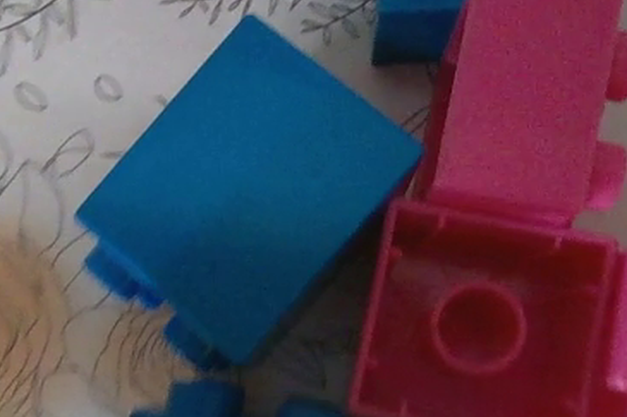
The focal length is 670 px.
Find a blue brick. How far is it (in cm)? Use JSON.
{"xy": [251, 182], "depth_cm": 9.1}
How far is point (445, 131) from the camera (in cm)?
8.9
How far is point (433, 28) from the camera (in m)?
0.107
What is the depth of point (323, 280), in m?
0.103
